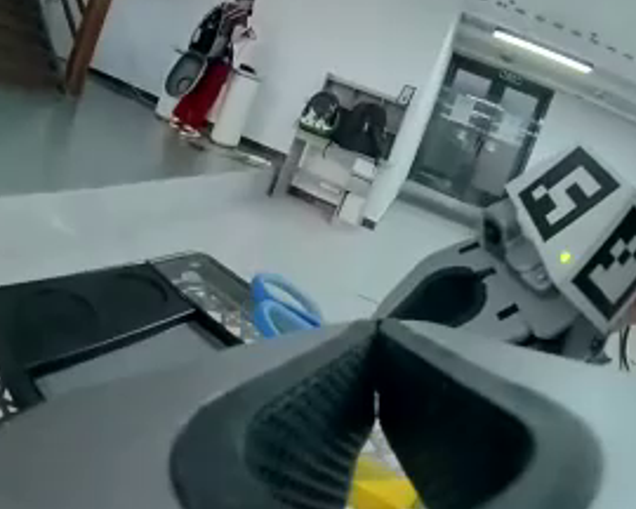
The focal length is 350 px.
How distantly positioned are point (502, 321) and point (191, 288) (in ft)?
1.697

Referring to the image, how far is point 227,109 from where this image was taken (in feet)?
10.225

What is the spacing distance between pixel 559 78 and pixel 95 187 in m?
5.621

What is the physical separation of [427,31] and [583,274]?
11.455ft

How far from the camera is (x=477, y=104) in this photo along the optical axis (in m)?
4.813

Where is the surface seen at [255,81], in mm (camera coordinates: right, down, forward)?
(-633, -1591, 3078)

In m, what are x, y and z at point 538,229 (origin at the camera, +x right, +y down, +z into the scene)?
(0.123, -0.008, 0.179)

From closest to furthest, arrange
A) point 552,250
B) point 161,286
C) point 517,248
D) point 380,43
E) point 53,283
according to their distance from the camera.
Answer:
1. point 552,250
2. point 517,248
3. point 53,283
4. point 161,286
5. point 380,43

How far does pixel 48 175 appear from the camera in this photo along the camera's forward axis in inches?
57.50

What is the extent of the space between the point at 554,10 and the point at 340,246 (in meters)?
3.246

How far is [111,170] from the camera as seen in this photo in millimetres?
1807

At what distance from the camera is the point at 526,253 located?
0.635 feet

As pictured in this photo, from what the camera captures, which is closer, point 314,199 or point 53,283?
point 53,283

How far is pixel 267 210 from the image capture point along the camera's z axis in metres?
3.004

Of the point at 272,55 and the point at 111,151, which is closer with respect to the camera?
the point at 111,151

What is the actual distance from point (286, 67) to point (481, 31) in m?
2.654

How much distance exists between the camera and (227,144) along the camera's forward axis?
3.262 meters

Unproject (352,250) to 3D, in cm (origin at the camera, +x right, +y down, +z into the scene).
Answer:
(26.7, -2.3, 285.7)

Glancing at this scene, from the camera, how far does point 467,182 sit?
17.315ft

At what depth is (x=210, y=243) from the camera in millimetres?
2188

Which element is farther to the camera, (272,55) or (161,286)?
(272,55)

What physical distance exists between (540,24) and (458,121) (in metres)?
2.141

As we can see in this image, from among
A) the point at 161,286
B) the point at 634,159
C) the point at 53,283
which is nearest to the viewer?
the point at 53,283
